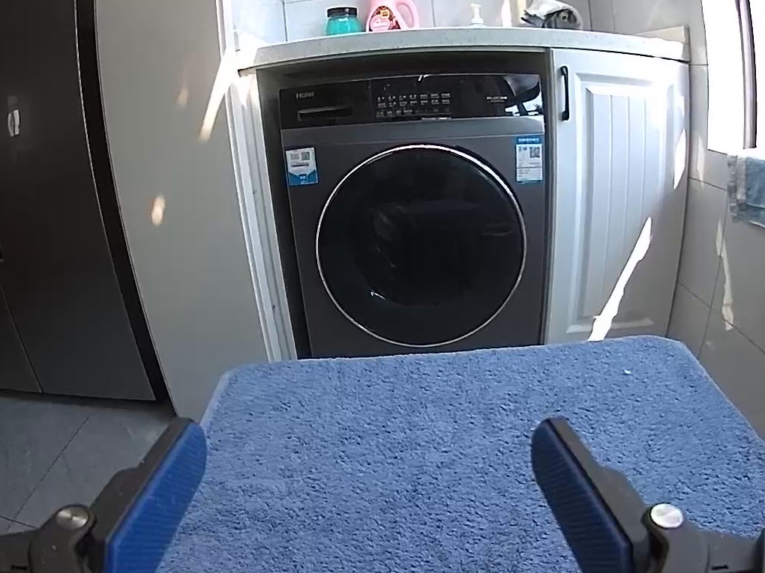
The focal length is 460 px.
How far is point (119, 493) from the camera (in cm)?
7.7
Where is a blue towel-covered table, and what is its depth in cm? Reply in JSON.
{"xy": [414, 509], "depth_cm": 34.0}
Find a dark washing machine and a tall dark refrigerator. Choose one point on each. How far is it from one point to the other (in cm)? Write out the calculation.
Dark washing machine: pixel (418, 232), depth ≈ 100.8 cm
Tall dark refrigerator: pixel (24, 180), depth ≈ 98.3 cm
Gap across the image ≈ 107.6 cm
Depth gap = 100.8 - 98.3 = 2.5 cm
Total distance = √(gap across the image² + depth gap²) = √(107.6² + 2.5²) = 107.6 cm
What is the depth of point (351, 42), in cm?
88.3
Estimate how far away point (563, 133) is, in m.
0.944
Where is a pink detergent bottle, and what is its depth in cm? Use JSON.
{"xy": [393, 5], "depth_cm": 128.0}
